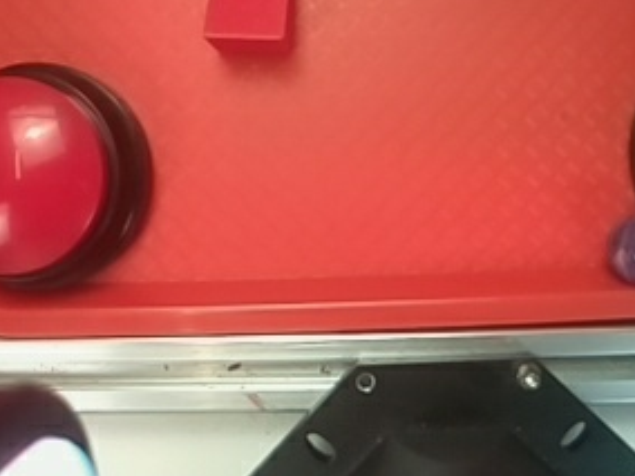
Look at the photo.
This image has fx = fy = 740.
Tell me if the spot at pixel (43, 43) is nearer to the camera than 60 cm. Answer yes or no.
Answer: yes
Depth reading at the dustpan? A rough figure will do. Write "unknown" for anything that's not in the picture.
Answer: unknown
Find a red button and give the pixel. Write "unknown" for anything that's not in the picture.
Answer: (19, 175)
